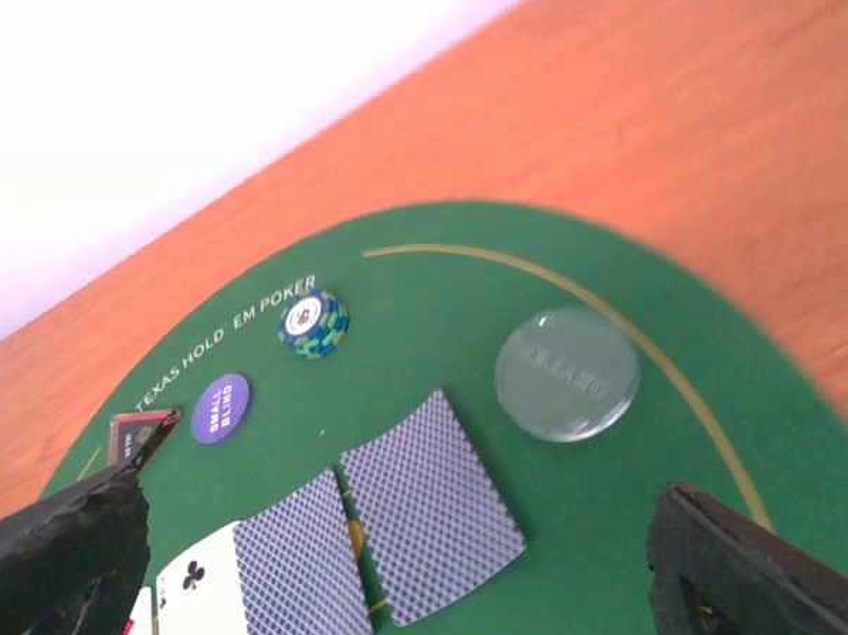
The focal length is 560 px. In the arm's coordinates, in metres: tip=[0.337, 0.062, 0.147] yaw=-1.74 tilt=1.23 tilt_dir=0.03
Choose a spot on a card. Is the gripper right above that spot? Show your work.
Card: at (440, 527)
Spot straight below the gripper: (597, 631)
Offset right in the picture ≈ -0.055 m
Offset up in the picture ≈ 0.043 m
Picture right, in the arm's axes = (cos(yaw), sin(yaw)) = (cos(-1.74), sin(-1.74)) = (-0.168, -0.986)
Picture up, in the arm's axes = (-sin(yaw), cos(yaw)) = (0.986, -0.168)
Move = offset right × picture right + offset up × picture up = -0.055 × (-0.168, -0.986) + 0.043 × (0.986, -0.168) = (0.052, 0.047) m
Target = tip + move = (0.337, 0.062) + (0.052, 0.047) = (0.389, 0.109) m
Distance to move = √(0.052² + 0.047²) = 0.070 m
Lined up (within 0.02 m)? 0.070 ≥ 0.02, so no
